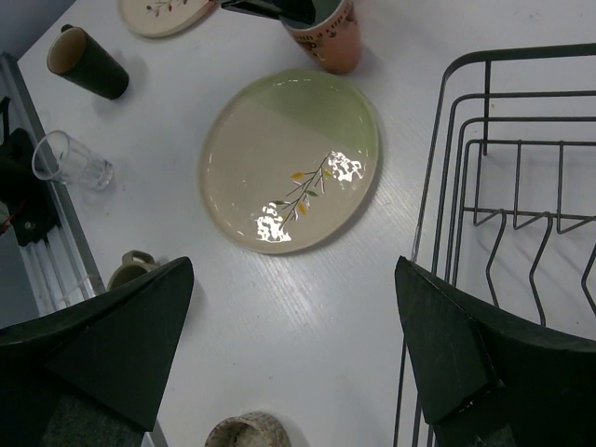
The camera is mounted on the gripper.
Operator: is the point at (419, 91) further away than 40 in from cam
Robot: nope
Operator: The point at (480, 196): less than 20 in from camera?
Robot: yep
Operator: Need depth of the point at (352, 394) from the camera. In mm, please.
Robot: 325 mm
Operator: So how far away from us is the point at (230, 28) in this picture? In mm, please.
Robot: 481 mm
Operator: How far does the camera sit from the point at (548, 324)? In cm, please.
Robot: 29 cm
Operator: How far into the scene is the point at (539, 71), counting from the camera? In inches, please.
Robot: 13 in
